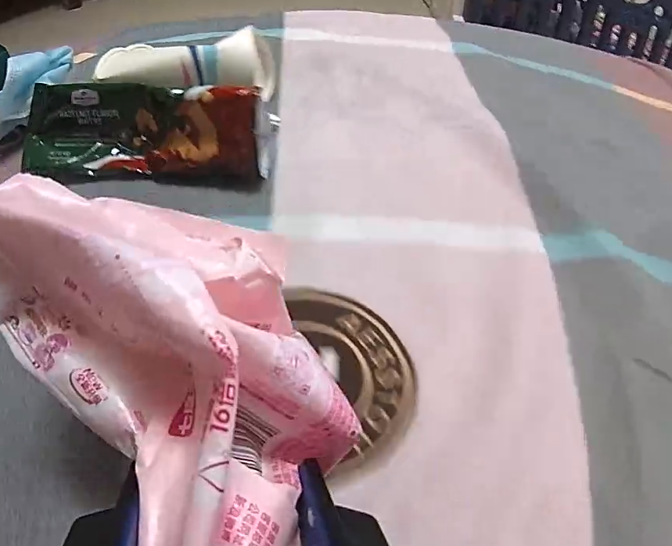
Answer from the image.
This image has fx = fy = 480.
How far is the spot at pixel x=389, y=35 located from the dark green snack wrapper @ x=141, y=131? Round it.
=> Approximately 23 cm.
The dark green snack wrapper @ x=141, y=131 — depth? Round it.
=> It's 23 cm away.
How far does the crumpled pink plastic wrapper @ x=173, y=361 lie from the point of view of this shot? Round it.
=> Maybe 10 cm.
Is the striped tablecloth @ x=587, y=314 less than 14 cm out from the lens? Yes or no?
=> no
Can you tell how far the spot at pixel x=512, y=326 is from the camera? Round it.
=> Its depth is about 19 cm.
From this vantage point, how far off is the spot at pixel x=255, y=258? Round it.
=> About 11 cm.
